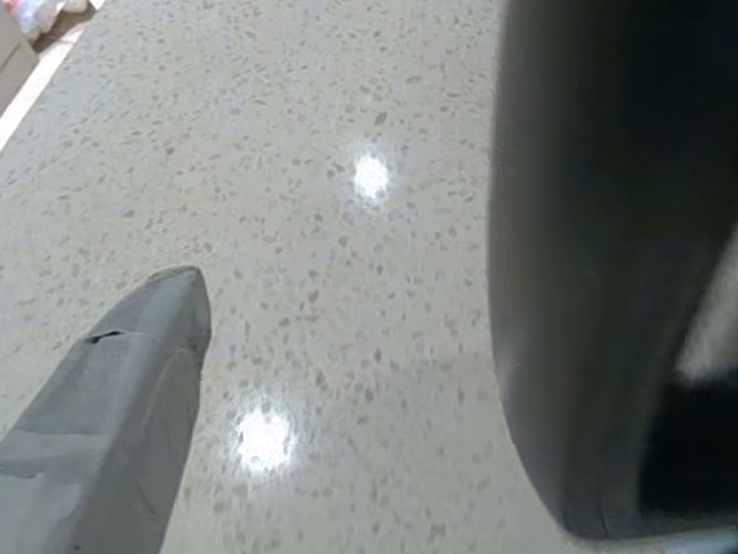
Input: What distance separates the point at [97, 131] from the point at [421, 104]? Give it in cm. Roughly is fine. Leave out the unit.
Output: 13
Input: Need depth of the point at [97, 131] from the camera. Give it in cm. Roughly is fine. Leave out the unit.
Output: 35
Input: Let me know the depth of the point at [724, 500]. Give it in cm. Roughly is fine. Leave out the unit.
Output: 14
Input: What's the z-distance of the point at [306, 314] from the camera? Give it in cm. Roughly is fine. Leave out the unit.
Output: 29
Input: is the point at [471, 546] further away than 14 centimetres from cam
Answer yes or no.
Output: yes
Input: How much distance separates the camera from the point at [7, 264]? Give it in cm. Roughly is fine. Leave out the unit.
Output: 32
